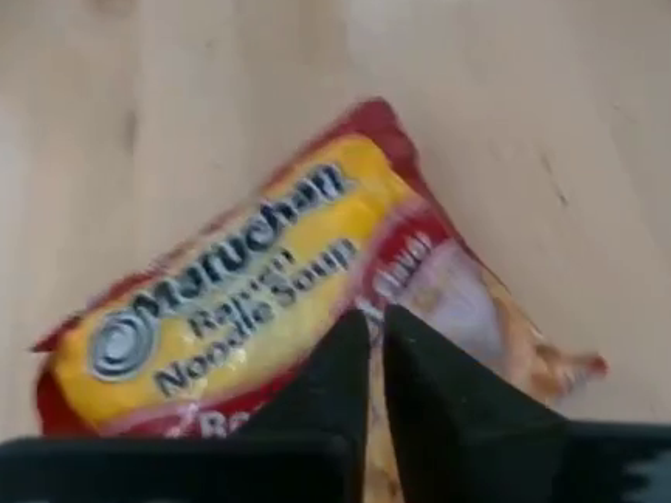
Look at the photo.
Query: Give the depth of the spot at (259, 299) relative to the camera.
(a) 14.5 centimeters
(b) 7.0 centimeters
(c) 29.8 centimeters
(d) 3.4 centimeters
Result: a
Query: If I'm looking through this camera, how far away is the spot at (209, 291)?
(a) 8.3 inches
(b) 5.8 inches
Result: b
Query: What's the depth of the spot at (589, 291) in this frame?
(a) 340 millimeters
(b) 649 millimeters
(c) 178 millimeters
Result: c
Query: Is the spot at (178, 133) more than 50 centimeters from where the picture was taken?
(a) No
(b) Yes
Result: a
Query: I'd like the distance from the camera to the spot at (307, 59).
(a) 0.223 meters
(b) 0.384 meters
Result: a
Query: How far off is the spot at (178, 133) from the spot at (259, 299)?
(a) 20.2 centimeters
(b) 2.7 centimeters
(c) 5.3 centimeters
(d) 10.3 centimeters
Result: d
